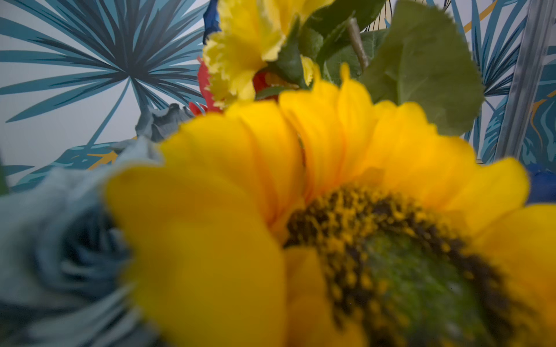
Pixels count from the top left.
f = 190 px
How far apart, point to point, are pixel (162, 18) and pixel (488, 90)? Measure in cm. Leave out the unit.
79.0
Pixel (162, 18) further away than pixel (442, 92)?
yes
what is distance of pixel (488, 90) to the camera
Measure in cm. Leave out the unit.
51.9
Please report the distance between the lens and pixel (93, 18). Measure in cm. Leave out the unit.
32.7
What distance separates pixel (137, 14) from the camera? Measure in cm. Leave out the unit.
33.8
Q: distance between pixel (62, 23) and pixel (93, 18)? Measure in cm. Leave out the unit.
4.6
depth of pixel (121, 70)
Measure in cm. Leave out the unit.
35.7
